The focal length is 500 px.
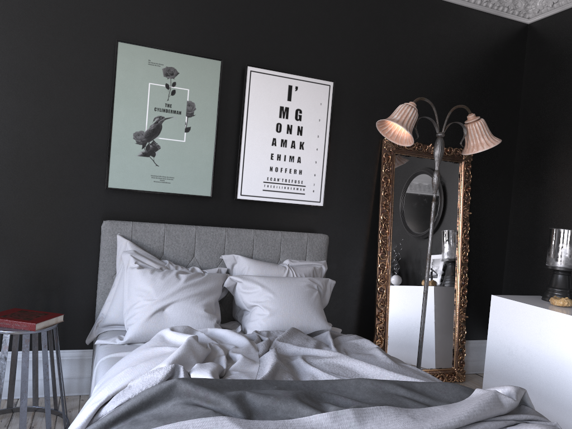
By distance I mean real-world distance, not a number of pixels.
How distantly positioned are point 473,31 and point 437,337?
2910 mm

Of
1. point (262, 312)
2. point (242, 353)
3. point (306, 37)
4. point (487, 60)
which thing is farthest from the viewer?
point (487, 60)

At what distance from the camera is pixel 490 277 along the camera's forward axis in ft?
16.4

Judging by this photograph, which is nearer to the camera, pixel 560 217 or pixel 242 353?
pixel 242 353

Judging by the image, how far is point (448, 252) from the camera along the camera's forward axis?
4.65m

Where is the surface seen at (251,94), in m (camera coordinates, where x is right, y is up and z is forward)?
(-0.28, 1.03, 3.94)

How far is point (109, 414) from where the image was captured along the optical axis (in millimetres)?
1806

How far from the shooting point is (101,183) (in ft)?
11.9

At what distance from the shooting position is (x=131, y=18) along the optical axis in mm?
3630

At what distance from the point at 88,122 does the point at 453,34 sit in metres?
3.35

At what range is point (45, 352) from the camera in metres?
2.90

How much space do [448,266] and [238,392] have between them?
325 cm

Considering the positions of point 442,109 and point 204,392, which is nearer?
point 204,392

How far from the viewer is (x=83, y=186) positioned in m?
3.58

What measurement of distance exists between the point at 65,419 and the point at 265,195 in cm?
211

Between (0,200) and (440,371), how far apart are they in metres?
3.88

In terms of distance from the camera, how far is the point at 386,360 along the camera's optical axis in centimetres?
272

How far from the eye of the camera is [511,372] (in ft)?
13.3

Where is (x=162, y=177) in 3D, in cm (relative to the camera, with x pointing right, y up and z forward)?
(-93, 35, 373)

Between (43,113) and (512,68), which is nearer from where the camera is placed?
(43,113)

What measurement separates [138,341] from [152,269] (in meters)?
0.49

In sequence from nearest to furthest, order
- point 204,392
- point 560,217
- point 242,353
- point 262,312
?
point 204,392 < point 242,353 < point 262,312 < point 560,217

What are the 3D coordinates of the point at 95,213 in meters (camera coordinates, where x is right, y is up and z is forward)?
(-1.39, 0.08, 3.62)
